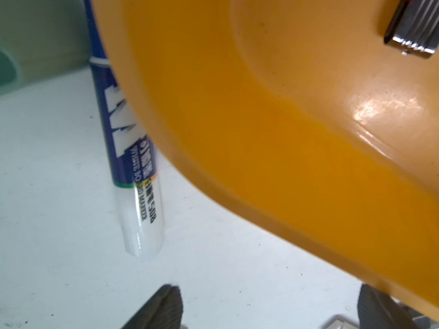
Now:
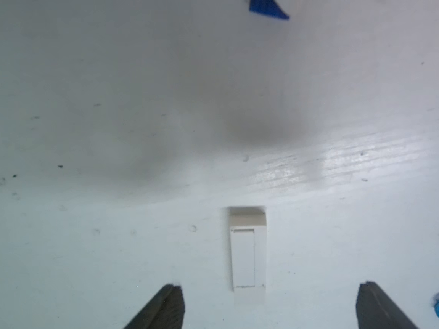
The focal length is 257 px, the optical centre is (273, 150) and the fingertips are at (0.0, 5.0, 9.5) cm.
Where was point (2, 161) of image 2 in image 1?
[18, 315]
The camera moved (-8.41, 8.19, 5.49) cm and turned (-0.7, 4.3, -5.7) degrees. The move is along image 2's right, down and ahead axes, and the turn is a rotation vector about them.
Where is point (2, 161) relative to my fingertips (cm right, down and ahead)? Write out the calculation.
Same point in image 1: (18, 315)
Lens distortion: small, but non-square pixels can throw off triangulation
Depth by eye: about 10.8 cm
Right of the camera = (x - centre x) * depth / focal length = (2 - 273) * 10.8 / 257 = -11.4 cm
Down from the camera = (y - centre y) * depth / focal length = (161 - 150) * 10.8 / 257 = 0.5 cm
From the fingertips = (right, down, depth) - fingertips = (-11.4, 0.5, 10.8) - (0.0, 5.0, 9.5) = (-11.4, -4.5, 1.3) cm
Between the fingers? no
